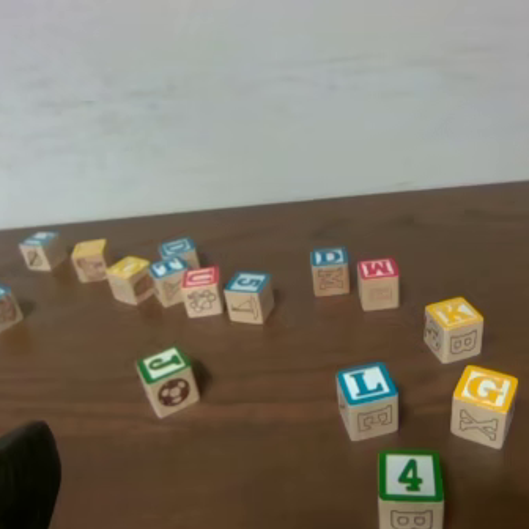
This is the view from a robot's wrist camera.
Quick check: the green block located at x=410, y=469 wider than 45 millimetres?

No

